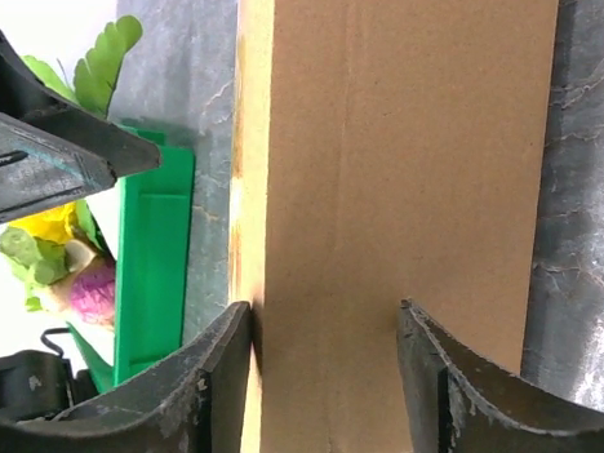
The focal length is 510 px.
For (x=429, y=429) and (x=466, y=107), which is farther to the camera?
(x=466, y=107)

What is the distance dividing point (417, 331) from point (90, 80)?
388 millimetres

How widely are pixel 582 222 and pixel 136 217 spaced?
0.329m

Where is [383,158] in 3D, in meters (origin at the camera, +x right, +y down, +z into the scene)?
(0.023, -0.019, 0.143)

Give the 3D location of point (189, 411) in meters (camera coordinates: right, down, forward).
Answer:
(-0.018, 0.030, 0.081)

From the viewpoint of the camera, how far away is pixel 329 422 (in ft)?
0.475

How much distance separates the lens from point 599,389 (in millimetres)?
157

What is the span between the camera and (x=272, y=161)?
13.5 cm

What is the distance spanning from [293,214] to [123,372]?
35.3 centimetres

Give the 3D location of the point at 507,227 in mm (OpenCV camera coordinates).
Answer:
(68, 0, 163)

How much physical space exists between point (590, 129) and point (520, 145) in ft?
0.080

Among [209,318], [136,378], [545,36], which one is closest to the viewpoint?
[136,378]

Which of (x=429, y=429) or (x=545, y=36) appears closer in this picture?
(x=429, y=429)

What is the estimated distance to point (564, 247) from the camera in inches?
6.62

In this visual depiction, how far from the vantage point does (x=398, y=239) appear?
147 mm

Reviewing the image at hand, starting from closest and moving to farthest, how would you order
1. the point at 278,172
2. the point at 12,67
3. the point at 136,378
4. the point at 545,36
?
the point at 136,378 < the point at 278,172 < the point at 545,36 < the point at 12,67

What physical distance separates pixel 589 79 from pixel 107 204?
362 mm

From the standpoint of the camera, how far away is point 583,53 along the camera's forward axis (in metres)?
0.163

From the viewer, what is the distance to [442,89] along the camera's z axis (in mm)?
148

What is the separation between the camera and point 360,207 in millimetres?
142

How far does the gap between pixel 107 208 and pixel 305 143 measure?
326 millimetres

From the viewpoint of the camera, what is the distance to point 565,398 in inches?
6.54
